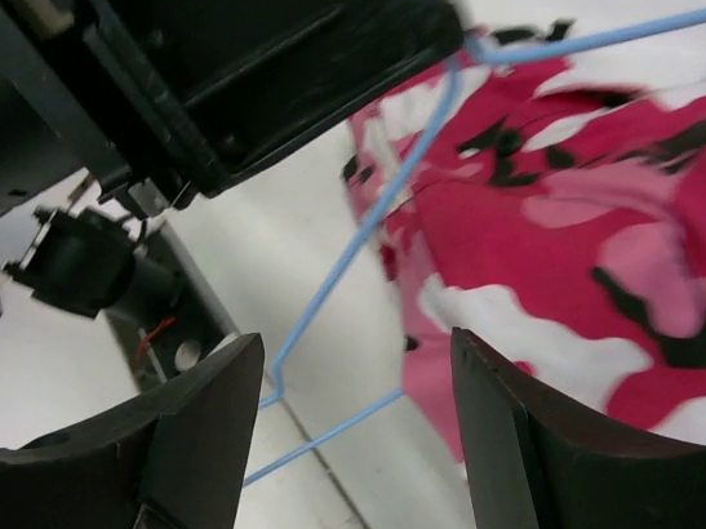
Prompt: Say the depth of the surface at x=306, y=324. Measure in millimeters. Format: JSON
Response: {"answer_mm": 410}

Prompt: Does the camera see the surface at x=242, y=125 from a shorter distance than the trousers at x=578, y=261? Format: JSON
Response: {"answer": true}

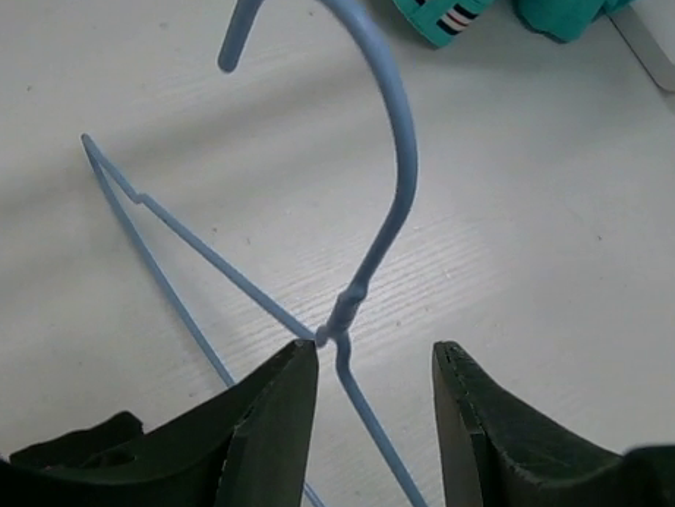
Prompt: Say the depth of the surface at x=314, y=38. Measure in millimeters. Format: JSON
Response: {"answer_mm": 376}

